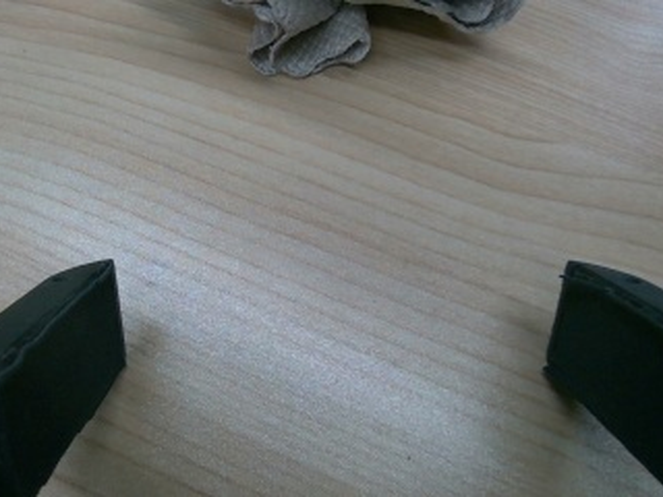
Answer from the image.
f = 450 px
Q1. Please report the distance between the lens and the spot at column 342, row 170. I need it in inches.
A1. 4.7 in

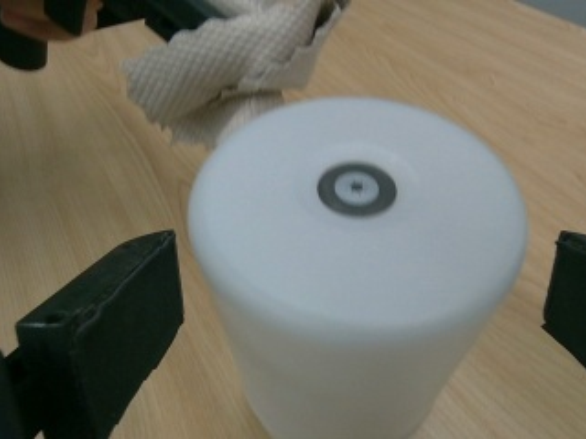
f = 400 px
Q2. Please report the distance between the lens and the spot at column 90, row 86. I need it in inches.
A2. 14.5 in

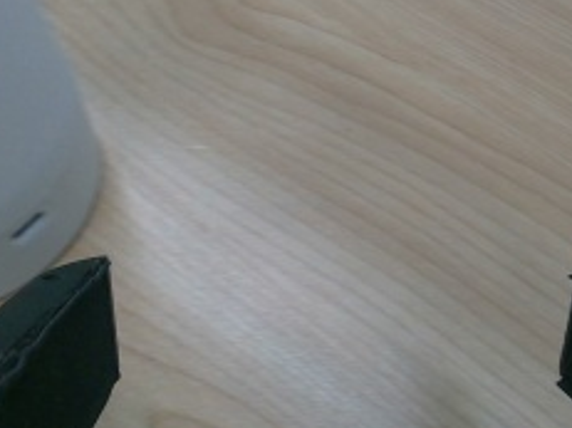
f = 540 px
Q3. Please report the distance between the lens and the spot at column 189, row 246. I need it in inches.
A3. 5.7 in

